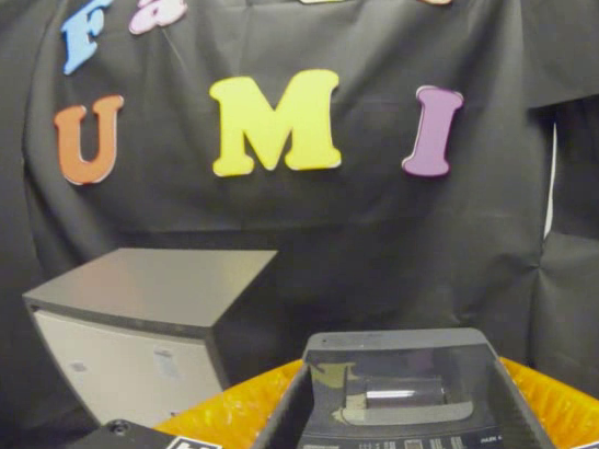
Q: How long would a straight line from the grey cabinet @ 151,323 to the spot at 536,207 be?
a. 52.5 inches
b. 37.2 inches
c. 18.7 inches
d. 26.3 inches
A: b
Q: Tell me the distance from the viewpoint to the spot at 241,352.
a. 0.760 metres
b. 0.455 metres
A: b
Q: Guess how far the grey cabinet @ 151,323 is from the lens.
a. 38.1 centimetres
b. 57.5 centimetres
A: a
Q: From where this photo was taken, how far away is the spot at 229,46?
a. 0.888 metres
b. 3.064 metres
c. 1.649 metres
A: a
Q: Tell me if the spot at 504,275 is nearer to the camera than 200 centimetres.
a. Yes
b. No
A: a
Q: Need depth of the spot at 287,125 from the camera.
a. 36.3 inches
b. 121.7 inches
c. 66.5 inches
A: a
